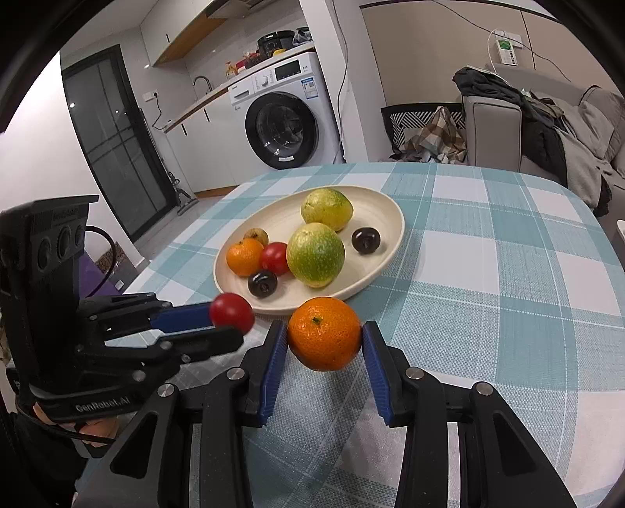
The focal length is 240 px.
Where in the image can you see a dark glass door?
[113,136]

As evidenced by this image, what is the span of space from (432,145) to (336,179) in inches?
44.03

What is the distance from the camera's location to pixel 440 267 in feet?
0.620

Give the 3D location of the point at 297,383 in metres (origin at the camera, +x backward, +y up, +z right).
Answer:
(-0.148, -0.076, -0.018)

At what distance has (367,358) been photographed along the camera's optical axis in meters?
0.104

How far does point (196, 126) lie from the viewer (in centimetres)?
145.9

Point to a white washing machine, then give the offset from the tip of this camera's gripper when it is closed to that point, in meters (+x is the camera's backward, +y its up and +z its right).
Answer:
(287, 123), offset (-1.179, 0.977, -0.236)

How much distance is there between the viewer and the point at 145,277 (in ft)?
1.071

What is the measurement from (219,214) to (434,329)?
409 mm

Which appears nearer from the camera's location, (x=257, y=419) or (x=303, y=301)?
(x=257, y=419)

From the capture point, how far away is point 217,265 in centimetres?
23.2

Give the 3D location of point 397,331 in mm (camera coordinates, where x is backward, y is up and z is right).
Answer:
(-158, -42, 51)

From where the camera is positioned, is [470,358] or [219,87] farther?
[219,87]

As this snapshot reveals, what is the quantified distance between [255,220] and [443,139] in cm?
132.7

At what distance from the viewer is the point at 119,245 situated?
1135 millimetres

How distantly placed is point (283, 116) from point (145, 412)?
5.143 feet

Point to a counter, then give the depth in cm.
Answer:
(203,99), 124.7 cm

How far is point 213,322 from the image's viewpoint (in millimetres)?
144

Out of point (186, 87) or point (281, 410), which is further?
point (186, 87)

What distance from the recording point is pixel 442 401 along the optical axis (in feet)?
0.200
